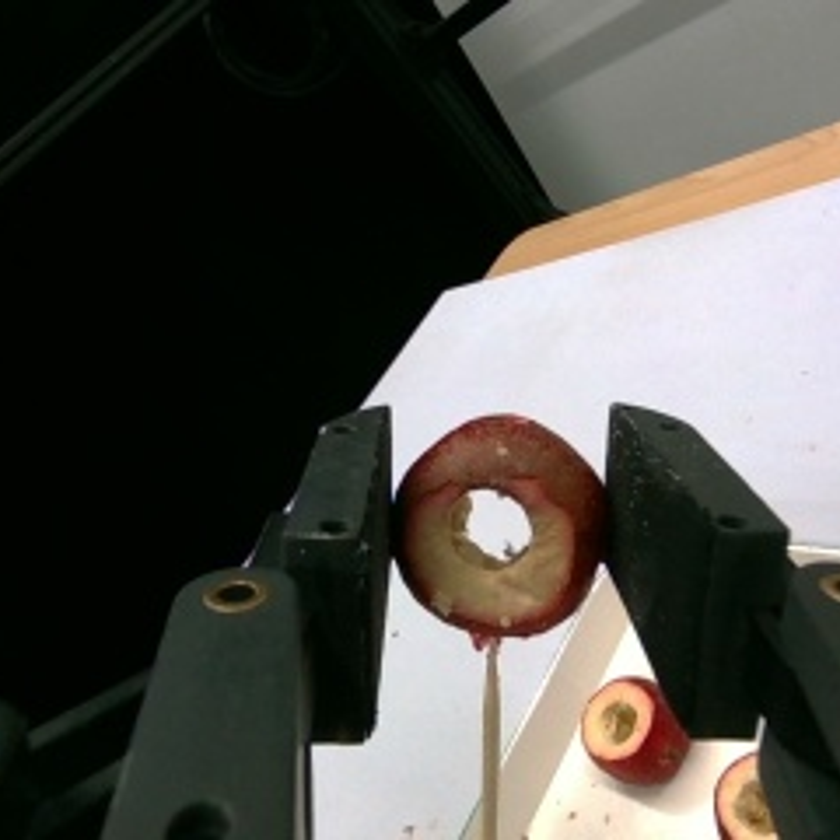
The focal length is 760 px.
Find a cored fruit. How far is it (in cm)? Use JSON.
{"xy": [635, 743], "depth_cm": 21.4}
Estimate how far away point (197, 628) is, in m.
0.07
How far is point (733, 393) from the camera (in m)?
0.32
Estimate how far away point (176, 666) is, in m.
0.06
